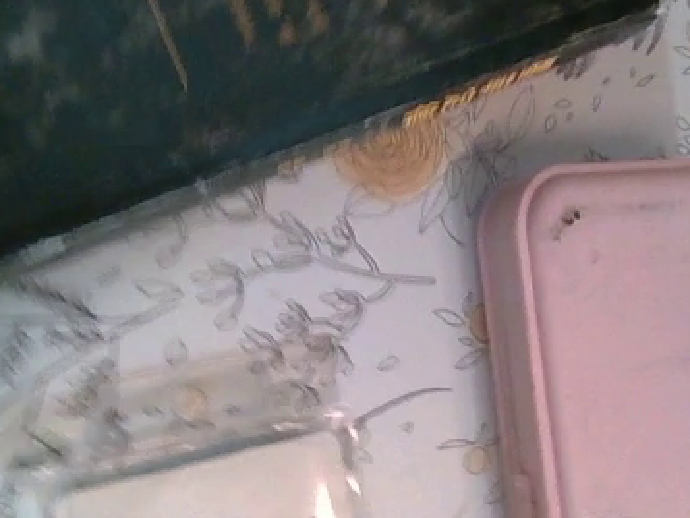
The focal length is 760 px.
How far away does the surface at column 343, row 455 sit from the point where this was shot? A rough figure will do. Answer in a sentence.

Relative to the camera, the surface at column 343, row 455 sits at a depth of 209 millimetres.

depth of the surface at column 331, row 397
A rough figure will do. Answer in a sentence.

From where the picture was taken, the surface at column 331, row 397 is about 213 millimetres away.

depth from camera for the surface at column 70, row 288
A rough figure will do. Answer in a sentence.

The z-distance from the camera to the surface at column 70, row 288 is 192 millimetres.

